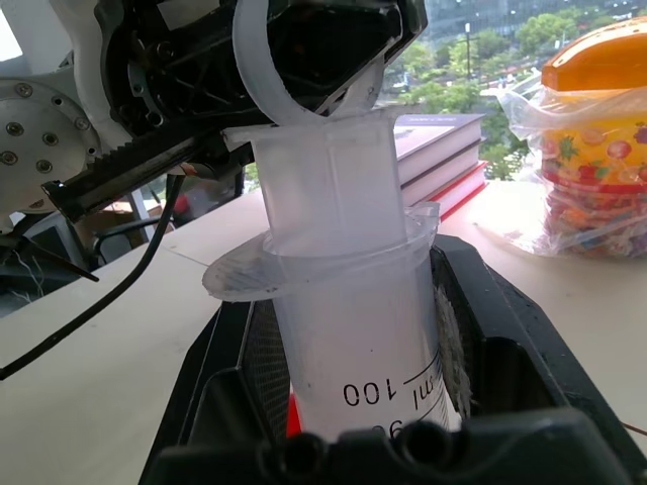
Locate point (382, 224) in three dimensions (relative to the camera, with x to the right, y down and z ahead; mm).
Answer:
(12, -3, 76)

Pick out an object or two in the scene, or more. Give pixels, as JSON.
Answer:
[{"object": "clear barrel", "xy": [354, 332]}]

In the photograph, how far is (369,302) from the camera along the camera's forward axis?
0.246 ft

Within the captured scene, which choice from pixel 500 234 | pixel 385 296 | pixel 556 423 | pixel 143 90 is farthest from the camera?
pixel 500 234

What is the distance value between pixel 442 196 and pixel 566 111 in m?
0.196

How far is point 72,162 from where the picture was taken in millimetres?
171

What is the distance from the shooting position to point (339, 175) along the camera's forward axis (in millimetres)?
75

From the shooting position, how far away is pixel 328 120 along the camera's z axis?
0.241ft

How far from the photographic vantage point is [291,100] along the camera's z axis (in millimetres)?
75

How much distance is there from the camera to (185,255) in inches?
24.56

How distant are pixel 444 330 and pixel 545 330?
0.021 m

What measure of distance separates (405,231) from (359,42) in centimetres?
3.8

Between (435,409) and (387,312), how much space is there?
28 mm

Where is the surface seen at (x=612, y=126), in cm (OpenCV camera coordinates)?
(28.3, -11.1, 38.1)

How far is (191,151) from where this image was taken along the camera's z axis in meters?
0.101

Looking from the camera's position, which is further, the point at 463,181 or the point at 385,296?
the point at 463,181

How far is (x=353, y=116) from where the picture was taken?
2.88 inches

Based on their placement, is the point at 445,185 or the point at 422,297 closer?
the point at 422,297
